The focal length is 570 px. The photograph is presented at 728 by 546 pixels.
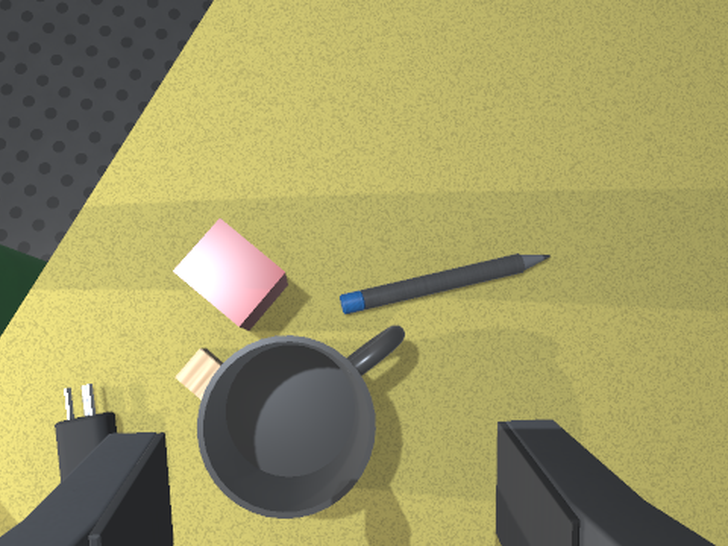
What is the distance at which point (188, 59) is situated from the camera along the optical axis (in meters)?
0.385

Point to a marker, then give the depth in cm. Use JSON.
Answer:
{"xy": [437, 282], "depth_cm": 36.7}

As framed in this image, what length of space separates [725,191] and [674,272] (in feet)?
0.229

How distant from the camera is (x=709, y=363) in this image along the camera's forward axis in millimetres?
392

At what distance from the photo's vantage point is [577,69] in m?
0.413

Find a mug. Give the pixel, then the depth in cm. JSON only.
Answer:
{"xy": [290, 423], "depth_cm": 35.4}

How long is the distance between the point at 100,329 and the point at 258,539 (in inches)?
6.40

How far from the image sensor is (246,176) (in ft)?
1.239

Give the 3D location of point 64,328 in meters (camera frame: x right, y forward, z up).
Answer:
(-0.190, 0.351, -0.035)

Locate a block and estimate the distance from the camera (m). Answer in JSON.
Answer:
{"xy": [232, 275], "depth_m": 0.310}

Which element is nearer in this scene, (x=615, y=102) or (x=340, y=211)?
(x=340, y=211)

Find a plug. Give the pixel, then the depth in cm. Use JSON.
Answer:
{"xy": [81, 431], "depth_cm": 31.9}

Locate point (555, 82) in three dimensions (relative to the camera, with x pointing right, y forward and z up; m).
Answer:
(0.133, 0.410, 0.133)

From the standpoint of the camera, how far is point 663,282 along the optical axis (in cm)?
39.7

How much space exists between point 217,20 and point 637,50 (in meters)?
0.297

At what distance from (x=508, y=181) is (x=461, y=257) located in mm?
62

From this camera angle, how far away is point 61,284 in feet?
1.164

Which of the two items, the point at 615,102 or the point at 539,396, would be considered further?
the point at 615,102

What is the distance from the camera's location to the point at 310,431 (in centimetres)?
35.4

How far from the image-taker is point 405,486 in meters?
0.360
